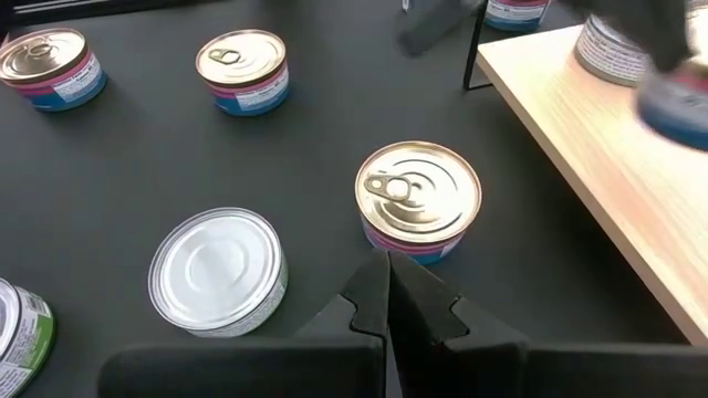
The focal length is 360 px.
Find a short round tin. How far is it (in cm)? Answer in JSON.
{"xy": [241, 65], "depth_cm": 33.6}
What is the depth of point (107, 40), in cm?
44.5
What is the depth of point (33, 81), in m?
0.34
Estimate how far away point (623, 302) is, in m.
0.24
